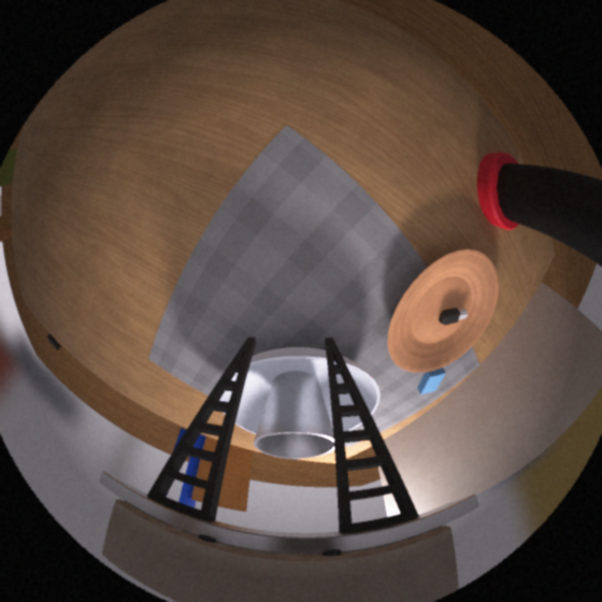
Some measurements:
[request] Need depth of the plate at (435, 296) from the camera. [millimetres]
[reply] approx. 191 millimeters
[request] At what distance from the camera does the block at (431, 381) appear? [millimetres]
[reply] approx. 248 millimeters
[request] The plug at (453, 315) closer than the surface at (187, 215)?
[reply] no
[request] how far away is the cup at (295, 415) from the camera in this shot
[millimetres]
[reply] approx. 174 millimeters
